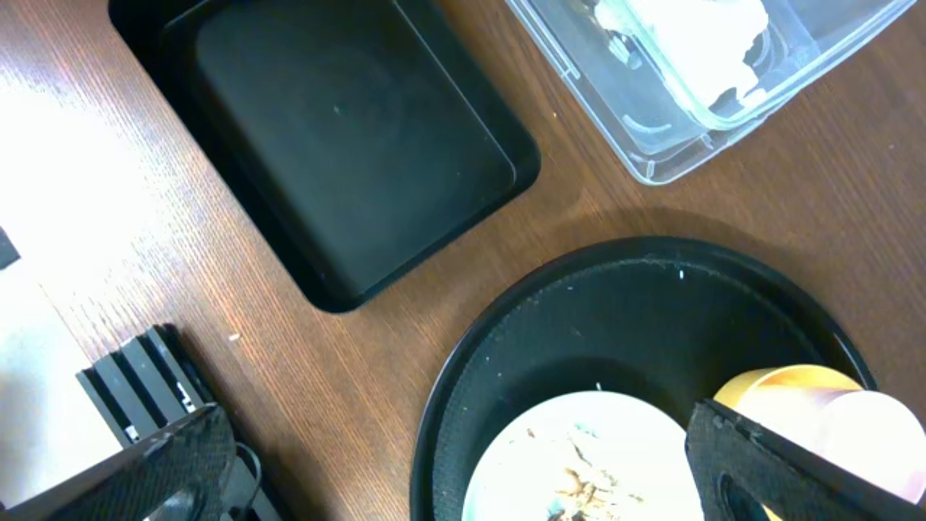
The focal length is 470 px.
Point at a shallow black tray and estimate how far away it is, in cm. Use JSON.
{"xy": [651, 316], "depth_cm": 36.5}
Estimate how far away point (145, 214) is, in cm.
34.4
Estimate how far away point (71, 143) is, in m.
0.34
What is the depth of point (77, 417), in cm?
33.7
